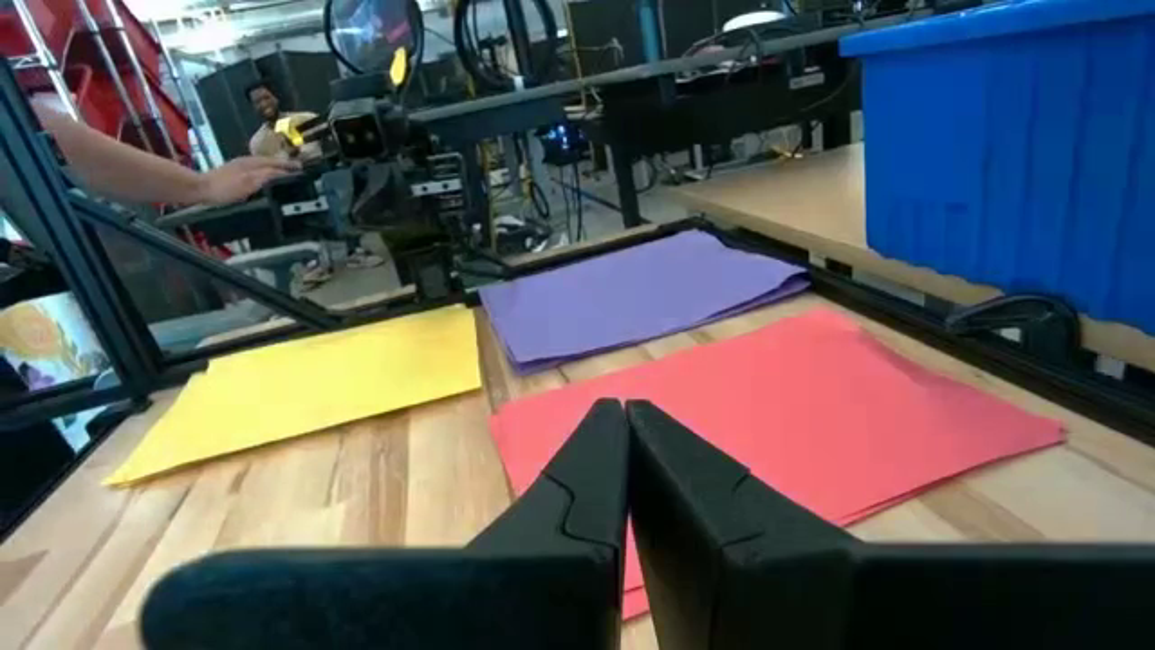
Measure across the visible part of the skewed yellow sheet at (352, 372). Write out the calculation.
True span ≈ 33.2 cm
Opposite edges: (153, 426), (476, 339)
Span in the image = √((476 − 153)² + (426 − 339)²) = 335 px
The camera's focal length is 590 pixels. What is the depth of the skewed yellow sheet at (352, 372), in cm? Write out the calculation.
Distance from the camera = focal length × true span / span in the image = 590 × 33.2 / 335 = 58.5 cm
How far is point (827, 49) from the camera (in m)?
1.16
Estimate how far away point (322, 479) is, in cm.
44.8
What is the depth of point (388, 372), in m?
0.59
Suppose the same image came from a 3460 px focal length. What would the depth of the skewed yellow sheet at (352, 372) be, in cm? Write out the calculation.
Distance from the camera = focal length × true span / span in the image = 3460 × 33.2 / 335 = 342.9 cm
